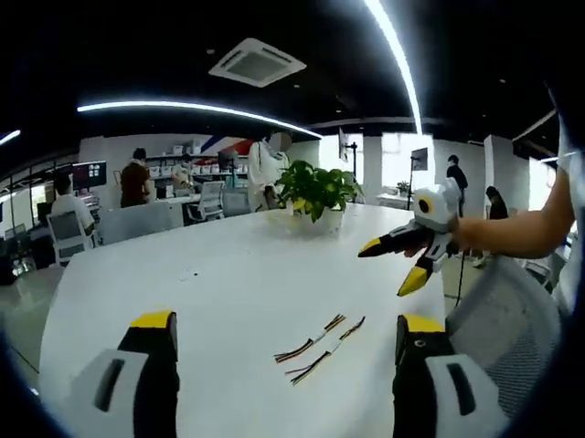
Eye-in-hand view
- From the viewpoint of this shot, is point (x=176, y=289) under 30 cm away?
1) No
2) Yes
- 1
- From the viewpoint of this shot, is the potted plant at (x=316, y=192) under 40 cm away?
1) No
2) Yes
- 1
- From the viewpoint of this shot, is point (x=295, y=105) under 200 cm away?
1) Yes
2) No
- 2
- From the viewpoint of this shot, is point (x=219, y=341) under 58 cm away?
1) No
2) Yes
- 2
- From the viewpoint of this shot, is the white bench at (x=183, y=265) under 40 cm away?
1) No
2) Yes
- 1
- From the viewpoint of this shot, is point (x=222, y=211) under 100 cm away?
1) Yes
2) No
- 2
- Roughly how far is the potted plant at (x=316, y=192) from the white bench at (x=183, y=265) in the actual scene?
1) 57.9 cm
2) 27.3 cm
- 1
